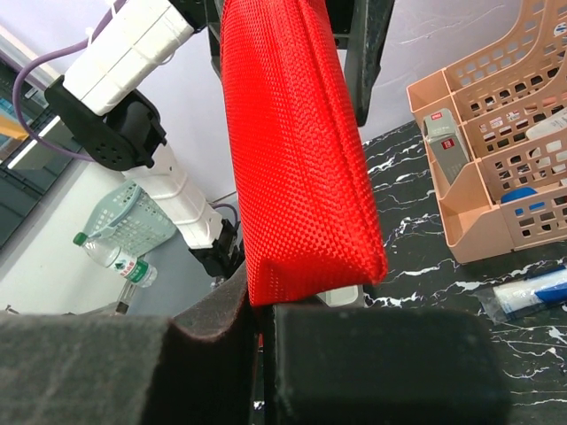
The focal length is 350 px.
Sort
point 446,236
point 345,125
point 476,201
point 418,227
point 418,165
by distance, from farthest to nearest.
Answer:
point 418,165 > point 418,227 > point 476,201 > point 446,236 > point 345,125

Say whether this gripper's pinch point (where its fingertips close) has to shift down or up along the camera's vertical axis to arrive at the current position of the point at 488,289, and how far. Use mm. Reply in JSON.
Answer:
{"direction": "down", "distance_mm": 69}

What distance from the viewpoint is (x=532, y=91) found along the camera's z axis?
51.8cm

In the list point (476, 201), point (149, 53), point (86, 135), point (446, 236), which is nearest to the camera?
point (149, 53)

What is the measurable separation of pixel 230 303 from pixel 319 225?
0.099 feet

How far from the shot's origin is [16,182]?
7.381 ft

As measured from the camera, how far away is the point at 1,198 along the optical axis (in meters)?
2.15

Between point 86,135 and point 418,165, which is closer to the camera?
point 86,135

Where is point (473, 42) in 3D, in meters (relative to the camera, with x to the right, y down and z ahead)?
(0.332, -0.303, 0.603)

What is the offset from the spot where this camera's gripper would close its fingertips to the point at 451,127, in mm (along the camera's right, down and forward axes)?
(210, -123, 269)

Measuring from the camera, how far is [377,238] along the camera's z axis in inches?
2.83

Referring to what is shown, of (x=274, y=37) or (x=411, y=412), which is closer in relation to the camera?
(x=411, y=412)

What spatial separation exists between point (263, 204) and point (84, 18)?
79.6cm

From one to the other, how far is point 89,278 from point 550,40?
8.094 ft

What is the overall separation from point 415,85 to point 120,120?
48.3cm

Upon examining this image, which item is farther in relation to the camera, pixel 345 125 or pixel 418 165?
pixel 418 165

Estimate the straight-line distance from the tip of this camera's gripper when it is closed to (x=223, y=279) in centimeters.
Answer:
61.5

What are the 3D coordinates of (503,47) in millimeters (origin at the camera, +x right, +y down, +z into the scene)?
(348, -267, 546)

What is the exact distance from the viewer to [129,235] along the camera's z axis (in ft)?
3.30

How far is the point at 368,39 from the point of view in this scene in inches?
7.09

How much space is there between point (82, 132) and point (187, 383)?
451 mm

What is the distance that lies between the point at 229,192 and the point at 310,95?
0.92 meters

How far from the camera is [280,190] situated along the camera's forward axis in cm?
8.3

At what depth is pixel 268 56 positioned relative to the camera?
9.2 cm

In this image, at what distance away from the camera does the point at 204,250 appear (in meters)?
0.60

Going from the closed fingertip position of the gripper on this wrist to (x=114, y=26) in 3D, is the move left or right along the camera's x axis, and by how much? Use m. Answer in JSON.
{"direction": "left", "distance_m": 0.153}

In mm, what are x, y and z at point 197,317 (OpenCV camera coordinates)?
(-19, 22, 75)
